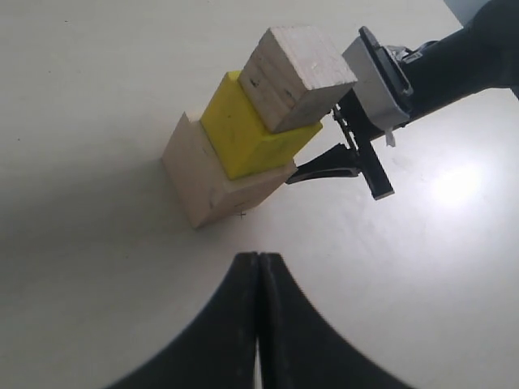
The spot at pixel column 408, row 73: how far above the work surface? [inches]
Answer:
7.1
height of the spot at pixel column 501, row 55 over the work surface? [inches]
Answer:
9.0
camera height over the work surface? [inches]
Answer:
13.3
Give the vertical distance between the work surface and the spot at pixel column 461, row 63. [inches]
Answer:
8.2
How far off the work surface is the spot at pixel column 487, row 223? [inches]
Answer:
0.0
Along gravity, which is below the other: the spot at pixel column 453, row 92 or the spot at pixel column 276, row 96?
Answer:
spot at pixel column 276, row 96
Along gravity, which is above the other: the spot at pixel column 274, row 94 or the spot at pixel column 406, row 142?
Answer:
spot at pixel column 274, row 94
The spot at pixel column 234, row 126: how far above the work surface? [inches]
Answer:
4.7
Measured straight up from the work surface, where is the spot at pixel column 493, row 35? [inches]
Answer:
9.2
